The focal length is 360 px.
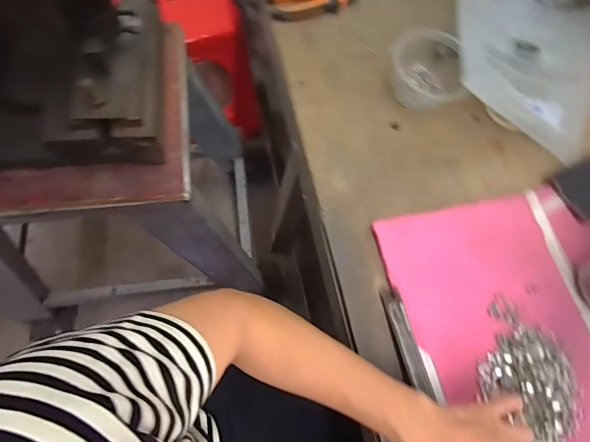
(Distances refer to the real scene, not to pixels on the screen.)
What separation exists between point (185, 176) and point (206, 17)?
57.8cm

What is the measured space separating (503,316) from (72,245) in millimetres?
1072

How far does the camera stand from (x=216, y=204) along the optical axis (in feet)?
3.550

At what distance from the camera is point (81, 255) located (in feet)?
3.429

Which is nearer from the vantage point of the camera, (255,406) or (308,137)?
(308,137)

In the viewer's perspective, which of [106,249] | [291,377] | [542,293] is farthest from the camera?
[106,249]

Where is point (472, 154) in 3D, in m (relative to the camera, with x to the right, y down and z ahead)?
(0.249, -0.095, 0.510)

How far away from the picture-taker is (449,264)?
0.456 meters

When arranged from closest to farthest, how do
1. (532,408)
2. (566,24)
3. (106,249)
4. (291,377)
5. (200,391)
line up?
(200,391) → (291,377) → (532,408) → (566,24) → (106,249)

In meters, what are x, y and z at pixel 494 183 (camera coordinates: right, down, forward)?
(0.271, -0.052, 0.498)

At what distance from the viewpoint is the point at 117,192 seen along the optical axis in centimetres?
47.7

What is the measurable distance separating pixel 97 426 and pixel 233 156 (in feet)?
2.942

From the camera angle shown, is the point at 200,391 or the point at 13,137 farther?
the point at 13,137

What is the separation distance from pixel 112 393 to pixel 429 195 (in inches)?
16.39

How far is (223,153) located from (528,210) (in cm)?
73.9

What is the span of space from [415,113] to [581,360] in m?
0.360

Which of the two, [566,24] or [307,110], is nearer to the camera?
[307,110]

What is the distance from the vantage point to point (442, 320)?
439 millimetres

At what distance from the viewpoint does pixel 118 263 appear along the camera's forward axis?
1062 mm

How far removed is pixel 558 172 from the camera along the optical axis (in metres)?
0.513

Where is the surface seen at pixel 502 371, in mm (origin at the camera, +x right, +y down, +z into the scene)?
(227, 164, 418)

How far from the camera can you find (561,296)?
0.453 m

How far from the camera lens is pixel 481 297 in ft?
1.475
